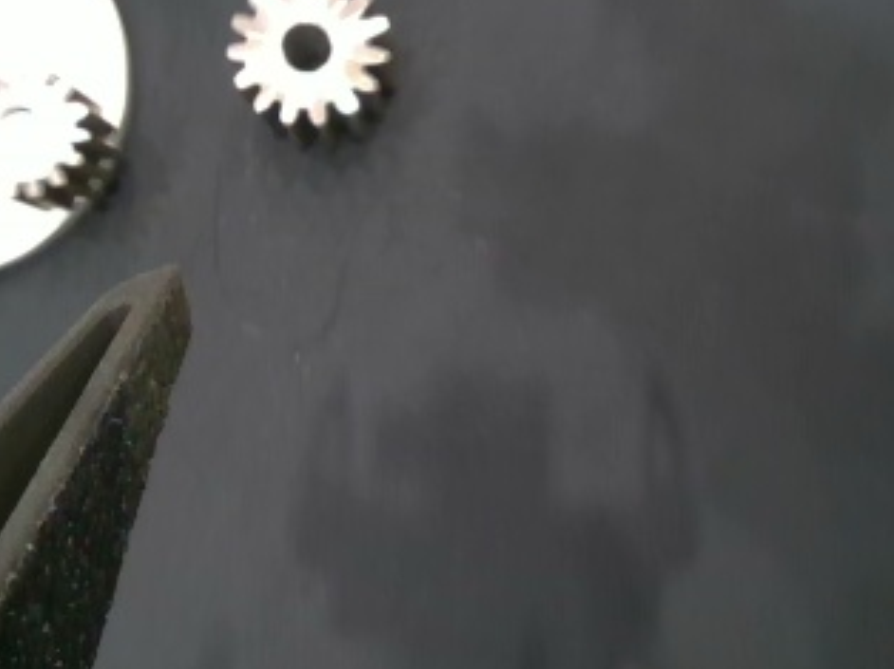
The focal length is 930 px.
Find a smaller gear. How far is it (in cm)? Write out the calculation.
Location: (35, 132)
Edges: (31, 202), (36, 83)
Size in pixels = √((36 - 31)² + (202 - 83)²) = 119 px
Real size ≈ 3.7 cm
Depth = focal length × real size / size in pixels = 930 × 3.7 / 119 = 28.9 cm
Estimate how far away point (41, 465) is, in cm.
9.1
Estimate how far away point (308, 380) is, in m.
0.312
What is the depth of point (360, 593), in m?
0.310
